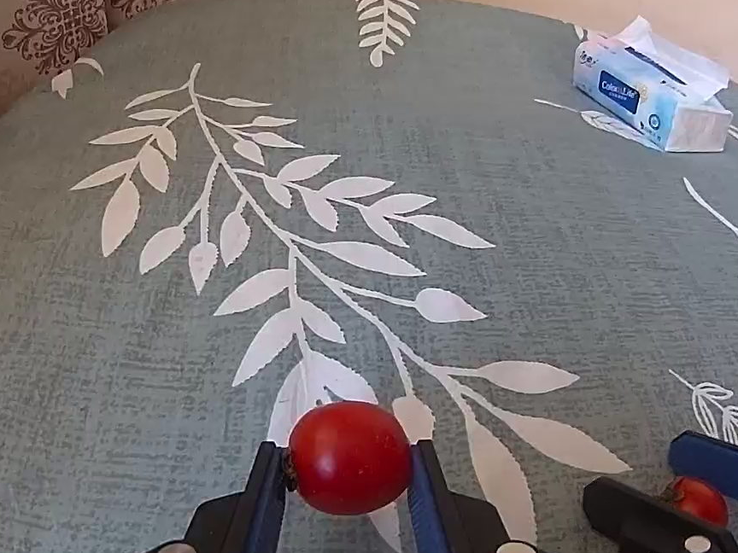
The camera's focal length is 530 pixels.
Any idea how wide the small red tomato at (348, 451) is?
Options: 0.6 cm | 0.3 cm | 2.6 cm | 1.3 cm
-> 2.6 cm
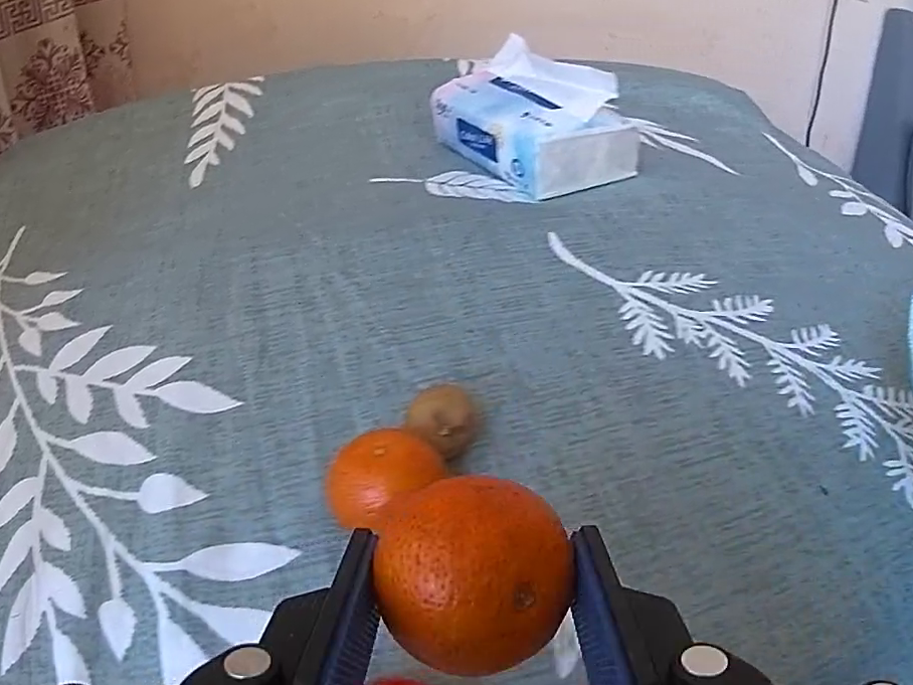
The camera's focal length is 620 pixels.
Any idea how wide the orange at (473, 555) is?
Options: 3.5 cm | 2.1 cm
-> 3.5 cm
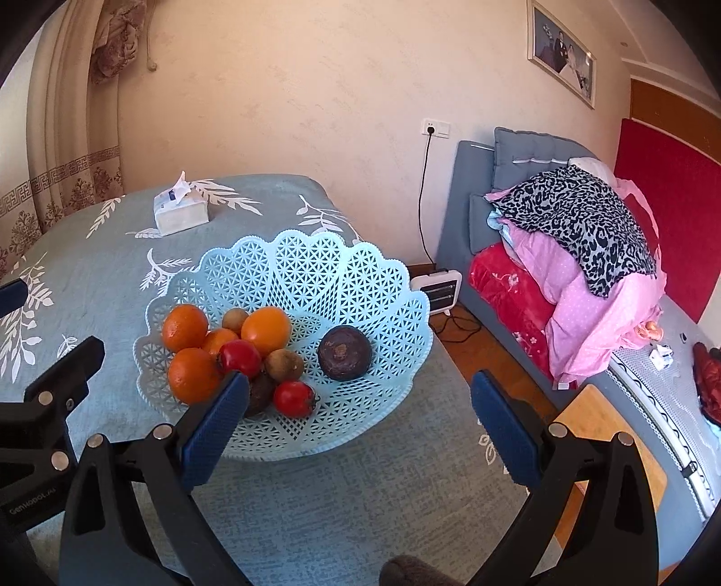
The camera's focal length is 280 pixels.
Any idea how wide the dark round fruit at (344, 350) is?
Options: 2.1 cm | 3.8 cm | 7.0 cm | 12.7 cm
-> 3.8 cm
